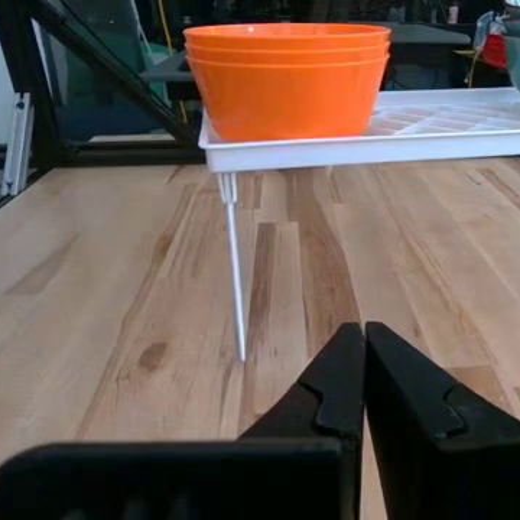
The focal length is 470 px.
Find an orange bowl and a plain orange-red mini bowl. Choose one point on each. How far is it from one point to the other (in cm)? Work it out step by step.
Orange bowl: pixel (270, 101), depth ≈ 25.8 cm
Plain orange-red mini bowl: pixel (324, 57), depth ≈ 24.9 cm
Offset in the image plane ≈ 3.6 cm
Depth offset = 25.8 − 24.9 = 0.9 cm
Straight-line distance = √(offset in the image plane² + depth offset²) = √(3.6² + 0.9²) = 3.7 cm
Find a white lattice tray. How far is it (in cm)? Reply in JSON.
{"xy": [497, 116], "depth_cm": 35.0}
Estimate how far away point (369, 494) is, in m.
0.240
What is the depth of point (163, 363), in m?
0.328
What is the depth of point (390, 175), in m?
0.668
